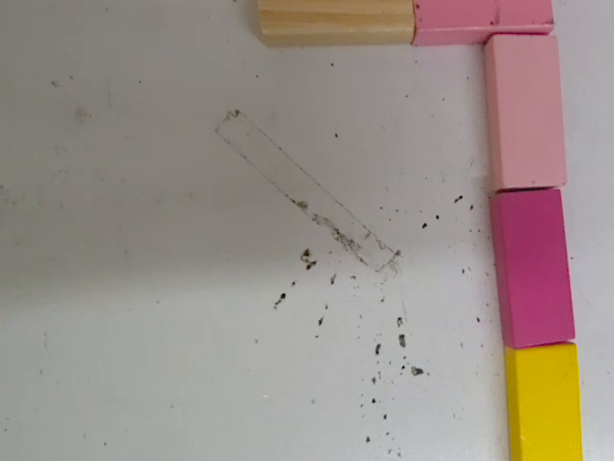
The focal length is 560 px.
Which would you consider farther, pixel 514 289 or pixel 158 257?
pixel 158 257

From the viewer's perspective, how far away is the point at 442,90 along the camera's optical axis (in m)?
0.236

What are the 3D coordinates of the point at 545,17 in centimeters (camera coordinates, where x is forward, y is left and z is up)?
(22.0, -10.0, 8.5)

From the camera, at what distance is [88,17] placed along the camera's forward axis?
24.5cm

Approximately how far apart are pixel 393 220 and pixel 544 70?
0.087 m

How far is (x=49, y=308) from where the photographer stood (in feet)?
0.779

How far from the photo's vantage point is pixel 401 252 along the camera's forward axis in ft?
0.761

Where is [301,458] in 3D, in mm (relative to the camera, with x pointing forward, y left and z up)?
(228, 0, -86)

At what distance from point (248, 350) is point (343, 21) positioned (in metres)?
0.127

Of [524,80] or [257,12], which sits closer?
[524,80]

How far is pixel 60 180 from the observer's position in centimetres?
24.1

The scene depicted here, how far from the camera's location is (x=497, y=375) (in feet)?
0.741

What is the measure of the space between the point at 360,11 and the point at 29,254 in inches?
5.90

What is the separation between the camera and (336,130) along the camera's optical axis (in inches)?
9.32

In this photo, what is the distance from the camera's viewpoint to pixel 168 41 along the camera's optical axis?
0.243 m

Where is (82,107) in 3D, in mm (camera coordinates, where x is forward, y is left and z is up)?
(242, 79, 43)

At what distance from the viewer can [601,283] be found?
226 millimetres

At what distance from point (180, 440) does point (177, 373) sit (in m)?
0.024

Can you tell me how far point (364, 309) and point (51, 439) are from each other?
0.121 m

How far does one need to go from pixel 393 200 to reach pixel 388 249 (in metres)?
0.020

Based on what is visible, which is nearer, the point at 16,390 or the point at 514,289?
the point at 514,289
